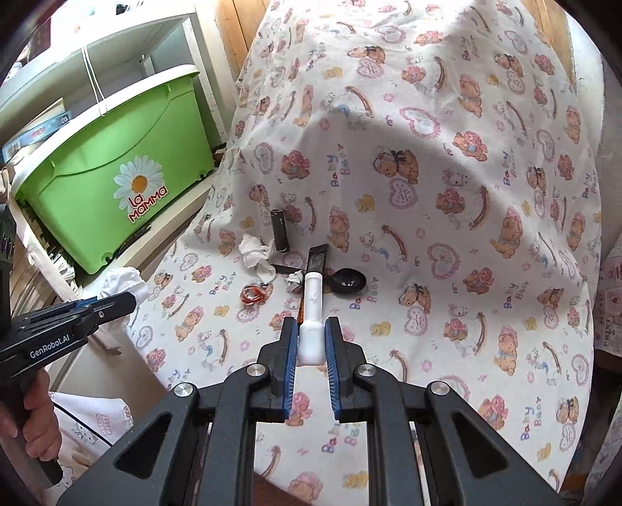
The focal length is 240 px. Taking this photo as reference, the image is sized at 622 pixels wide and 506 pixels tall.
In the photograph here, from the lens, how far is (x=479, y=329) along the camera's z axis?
0.558 feet

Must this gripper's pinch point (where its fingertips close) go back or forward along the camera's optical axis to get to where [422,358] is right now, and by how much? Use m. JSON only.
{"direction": "forward", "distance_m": 0.041}

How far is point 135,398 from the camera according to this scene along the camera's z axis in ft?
1.22

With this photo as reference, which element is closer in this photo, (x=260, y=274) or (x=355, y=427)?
(x=355, y=427)

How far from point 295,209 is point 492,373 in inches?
9.93

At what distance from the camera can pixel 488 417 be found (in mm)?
116

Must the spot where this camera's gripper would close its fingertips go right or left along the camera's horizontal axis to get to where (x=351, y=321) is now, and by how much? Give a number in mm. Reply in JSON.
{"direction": "right", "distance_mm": 36}

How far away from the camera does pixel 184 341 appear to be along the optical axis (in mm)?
226

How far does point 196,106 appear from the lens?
39.0cm

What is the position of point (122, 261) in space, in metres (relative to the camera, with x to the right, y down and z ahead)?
(-0.347, -0.001, 0.341)

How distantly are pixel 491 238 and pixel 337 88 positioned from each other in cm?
17.9

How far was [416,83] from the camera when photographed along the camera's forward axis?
0.15 m

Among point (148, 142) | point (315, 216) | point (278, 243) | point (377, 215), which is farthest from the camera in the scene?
point (148, 142)

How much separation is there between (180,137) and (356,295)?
18.09 inches

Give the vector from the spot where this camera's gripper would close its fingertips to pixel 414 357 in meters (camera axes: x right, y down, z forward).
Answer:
(0.083, 0.041, 0.040)

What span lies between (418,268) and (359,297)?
64mm

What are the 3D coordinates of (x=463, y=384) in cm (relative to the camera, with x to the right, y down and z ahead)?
(12.3, 9.8, 14.4)

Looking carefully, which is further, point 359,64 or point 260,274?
point 260,274

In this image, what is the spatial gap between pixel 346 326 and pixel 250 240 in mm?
157

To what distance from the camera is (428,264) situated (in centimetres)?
20.4

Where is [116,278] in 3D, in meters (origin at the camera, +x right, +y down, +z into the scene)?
(-0.157, 0.013, 0.146)

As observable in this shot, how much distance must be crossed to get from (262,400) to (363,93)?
21.2cm

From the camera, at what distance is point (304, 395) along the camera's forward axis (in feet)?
0.56

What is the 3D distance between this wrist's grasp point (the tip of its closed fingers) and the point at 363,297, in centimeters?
10.8

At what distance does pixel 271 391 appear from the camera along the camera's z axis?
6.9 cm

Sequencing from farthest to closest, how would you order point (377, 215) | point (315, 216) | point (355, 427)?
point (315, 216), point (377, 215), point (355, 427)

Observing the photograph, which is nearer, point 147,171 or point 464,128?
point 464,128
